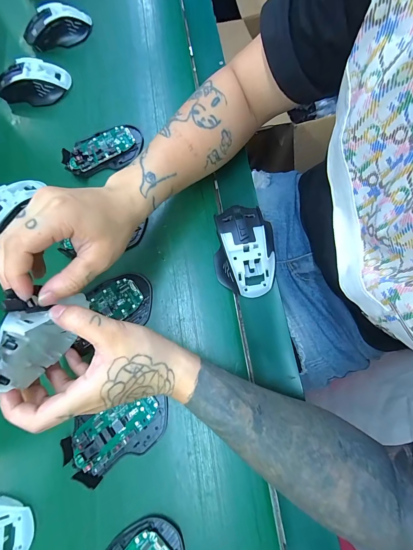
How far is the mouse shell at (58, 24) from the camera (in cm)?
46.3
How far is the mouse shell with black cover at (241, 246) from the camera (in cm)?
32.8
